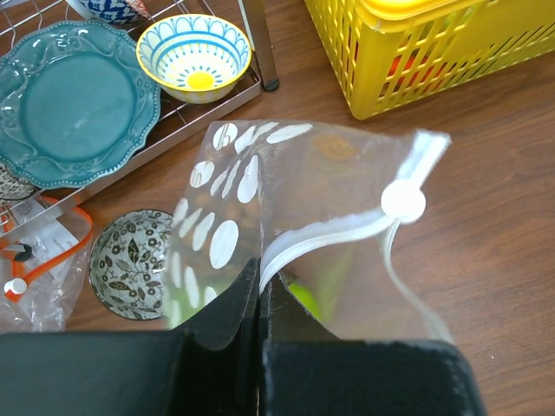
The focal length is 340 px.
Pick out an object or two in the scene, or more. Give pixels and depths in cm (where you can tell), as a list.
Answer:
- teal plate (74,91): 40.0 cm
- white slider (403,202)
- patterned bowl (130,260): 38.8 cm
- striped bowl (195,56): 40.5 cm
- bag (338,199)

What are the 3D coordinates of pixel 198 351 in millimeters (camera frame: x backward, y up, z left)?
(-42, -17, 10)

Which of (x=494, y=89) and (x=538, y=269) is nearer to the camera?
(x=538, y=269)

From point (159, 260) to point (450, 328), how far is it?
343 millimetres

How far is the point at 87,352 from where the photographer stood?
0.033m

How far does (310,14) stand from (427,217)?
0.288 meters

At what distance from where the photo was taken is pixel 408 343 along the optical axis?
35 mm

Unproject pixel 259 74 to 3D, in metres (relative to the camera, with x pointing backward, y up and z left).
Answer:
(-0.402, 0.163, 0.028)

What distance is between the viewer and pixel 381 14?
0.606 ft

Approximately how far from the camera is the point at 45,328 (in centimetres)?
36.6

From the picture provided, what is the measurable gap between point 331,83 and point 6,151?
0.389 meters

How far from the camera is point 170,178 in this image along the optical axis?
429 millimetres

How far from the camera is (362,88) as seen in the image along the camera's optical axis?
323 millimetres

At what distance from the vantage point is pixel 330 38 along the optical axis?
1.188ft

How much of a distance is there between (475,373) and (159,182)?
1.409 feet

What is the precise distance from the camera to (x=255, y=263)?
138 mm

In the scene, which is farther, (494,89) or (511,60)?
(494,89)
